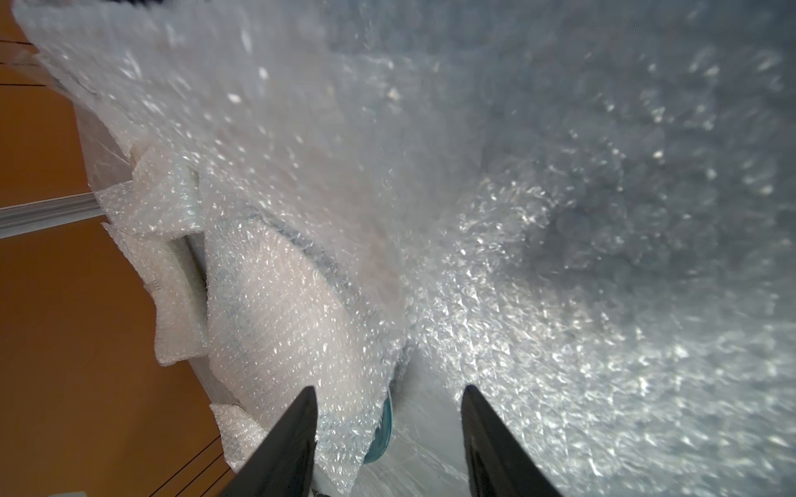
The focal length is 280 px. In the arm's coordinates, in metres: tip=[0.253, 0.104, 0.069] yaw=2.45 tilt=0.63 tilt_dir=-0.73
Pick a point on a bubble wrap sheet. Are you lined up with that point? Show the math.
Bubble wrap sheet: at (520, 173)
Going straight down, the gripper lands at: (464, 309)
Offset right in the image ~ 0.015 m
Offset up in the image ~ 0.064 m
Image right, in the arm's axes = (cos(yaw), sin(yaw)) = (cos(2.45), sin(2.45)) = (-0.770, 0.638)
Image up, in the arm's axes = (-sin(yaw), cos(yaw)) = (-0.638, -0.770)
Move = offset right * image right + offset up * image up = 0.015 * (-0.770, 0.638) + 0.064 * (-0.638, -0.770) = (-0.052, -0.040) m
Target = tip + move = (0.253, 0.104) + (-0.052, -0.040) = (0.201, 0.064) m
Distance to move = sqrt((-0.052)**2 + (-0.040)**2) = 0.066 m
Lined up (within 0.02 m)? 0.066 >= 0.02, so no
